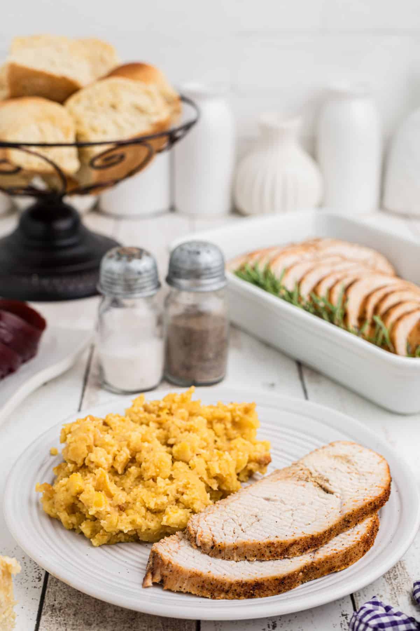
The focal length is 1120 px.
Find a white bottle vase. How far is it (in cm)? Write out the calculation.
Pixel: (205, 156)
Opposite edges: (201, 214), (210, 88)
Span in the image = √((210 − 201)² + (214 − 88)²) = 126 px
Physical span ≈ 14.3 cm
Depth = focal length × physical span ÷ span in the image = 1120 × 14.3 ÷ 126 = 127.1 cm
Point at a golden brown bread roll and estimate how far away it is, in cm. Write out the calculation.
Pixel: (115, 123)
Opposite edges: (86, 184), (138, 82)
Span in the image = √((138 − 86)² + (184 − 82)²) = 114 px
Physical span ≈ 9.9 cm
Depth = focal length × physical span ÷ span in the image = 1120 × 9.9 ÷ 114 = 97.3 cm
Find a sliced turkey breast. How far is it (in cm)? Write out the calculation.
Pixel: (252, 574)
Opposite edges: (145, 578), (371, 545)
Span in the image = √((371 − 145)² + (578 − 545)²) = 228 px
Physical span ≈ 13.0 cm
Depth = focal length × physical span ÷ span in the image = 1120 × 13.0 ÷ 228 = 63.9 cm
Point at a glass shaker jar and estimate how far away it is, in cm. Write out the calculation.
Pixel: (130, 321)
Opposite edges: (127, 247), (131, 392)
Span in the image = √((131 − 127)² + (392 − 247)²) = 145 px
Physical span ≈ 10.9 cm
Depth = focal length × physical span ÷ span in the image = 1120 × 10.9 ÷ 145 = 84.2 cm
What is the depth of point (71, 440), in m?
0.696
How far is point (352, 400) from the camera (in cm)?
84.4
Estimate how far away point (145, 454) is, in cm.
69.1
